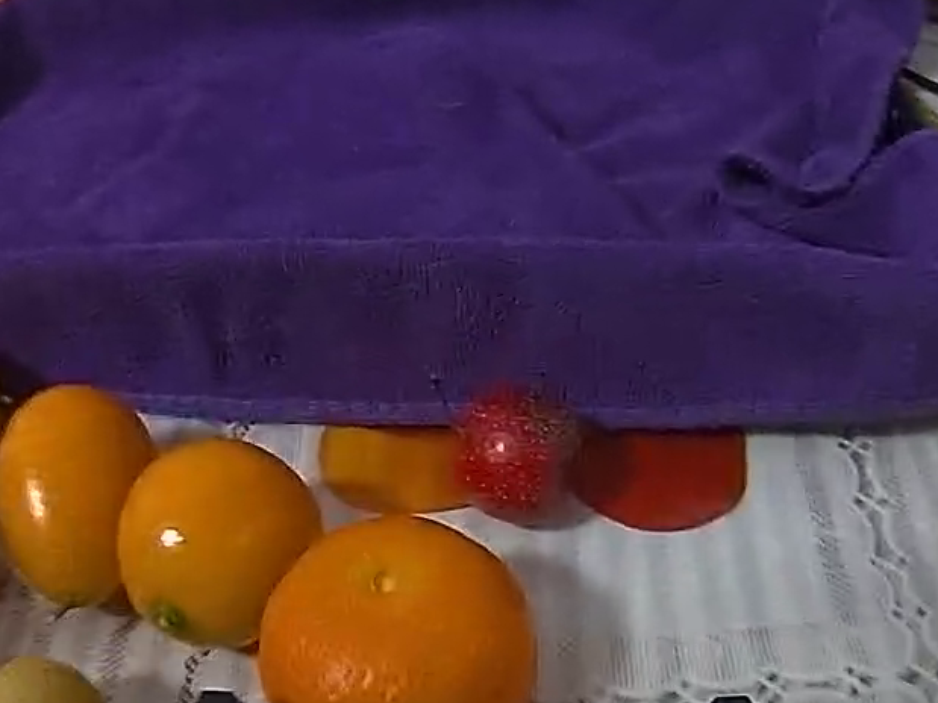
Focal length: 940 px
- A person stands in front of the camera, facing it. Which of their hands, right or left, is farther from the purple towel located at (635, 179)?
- Right.
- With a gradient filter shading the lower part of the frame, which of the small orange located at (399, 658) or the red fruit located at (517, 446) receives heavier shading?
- The small orange.
